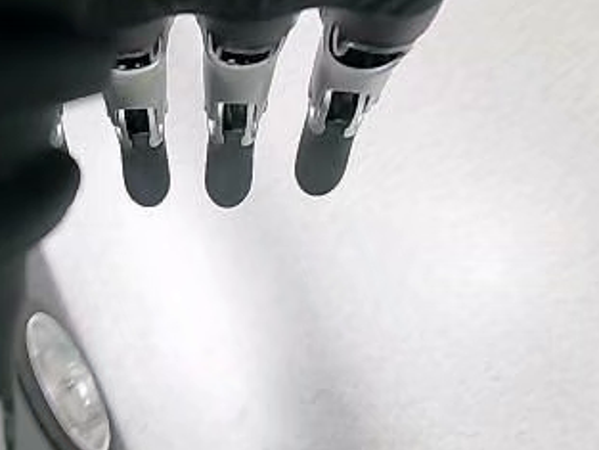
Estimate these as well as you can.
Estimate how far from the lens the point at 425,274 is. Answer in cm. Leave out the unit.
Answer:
67.1
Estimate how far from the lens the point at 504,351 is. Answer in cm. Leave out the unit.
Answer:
65.9
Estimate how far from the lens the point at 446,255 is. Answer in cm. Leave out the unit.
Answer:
67.7
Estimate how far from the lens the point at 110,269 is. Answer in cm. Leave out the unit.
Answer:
64.6
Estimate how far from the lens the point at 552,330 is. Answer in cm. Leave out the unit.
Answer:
66.8
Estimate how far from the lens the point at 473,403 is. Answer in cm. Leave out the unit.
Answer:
64.5
